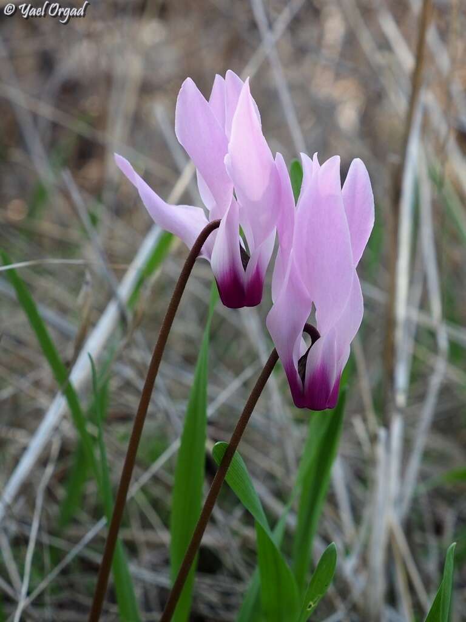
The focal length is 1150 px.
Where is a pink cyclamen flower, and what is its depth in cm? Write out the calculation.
Position in the image: (320, 276)
Opposite edges: (307, 406), (332, 158)
Span in the image = √((332 − 307)² + (406 − 158)²) = 249 px
True span ≈ 3.4 cm
Depth = focal length × true span ÷ span in the image = 1150 × 3.4 ÷ 249 = 15.7 cm
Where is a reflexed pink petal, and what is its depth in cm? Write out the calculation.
Position in the image: (324, 244)
Opposite edges: (321, 164), (328, 330)
Span in the image = √((328 − 321)² + (330 − 164)²) = 166 px
True span ≈ 2.2 cm
Depth = focal length × true span ÷ span in the image = 1150 × 2.2 ÷ 166 = 15.2 cm
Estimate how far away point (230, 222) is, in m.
0.160
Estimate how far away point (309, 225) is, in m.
0.150
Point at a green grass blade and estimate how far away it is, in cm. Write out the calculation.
Position in the image: (315, 481)
Opposite edges: (301, 590), (341, 390)
Span in the image = √((341 − 301)² + (590 − 390)²) = 204 px
True span ≈ 3.7 cm
Depth = focal length × true span ÷ span in the image = 1150 × 3.7 ÷ 204 = 20.9 cm
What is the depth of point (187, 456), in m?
0.198
